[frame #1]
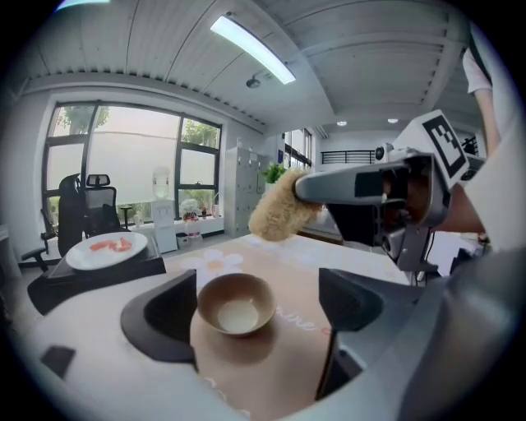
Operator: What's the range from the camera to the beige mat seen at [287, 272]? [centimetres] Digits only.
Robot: 29.5
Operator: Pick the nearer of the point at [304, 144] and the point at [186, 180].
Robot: point at [186, 180]
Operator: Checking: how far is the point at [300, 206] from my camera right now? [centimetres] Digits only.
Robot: 12.0
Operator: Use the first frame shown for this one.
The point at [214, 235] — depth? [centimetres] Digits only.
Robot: 253.1
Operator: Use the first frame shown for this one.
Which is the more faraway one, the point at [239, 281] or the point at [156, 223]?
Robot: point at [156, 223]
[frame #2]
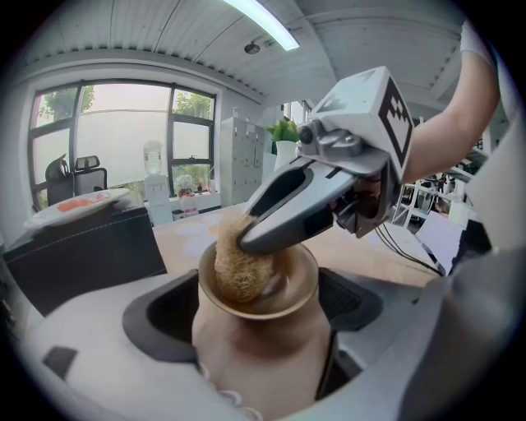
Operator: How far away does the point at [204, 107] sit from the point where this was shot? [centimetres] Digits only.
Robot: 206.9
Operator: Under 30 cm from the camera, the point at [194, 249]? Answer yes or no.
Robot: Yes
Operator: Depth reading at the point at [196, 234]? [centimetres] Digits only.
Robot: 23.9
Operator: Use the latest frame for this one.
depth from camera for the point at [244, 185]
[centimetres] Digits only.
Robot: 248.9
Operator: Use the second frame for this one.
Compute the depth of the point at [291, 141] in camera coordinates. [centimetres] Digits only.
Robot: 38.5
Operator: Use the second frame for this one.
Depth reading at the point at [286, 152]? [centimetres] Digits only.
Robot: 40.8
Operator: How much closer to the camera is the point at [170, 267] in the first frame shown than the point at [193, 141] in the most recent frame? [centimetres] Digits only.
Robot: 188.0
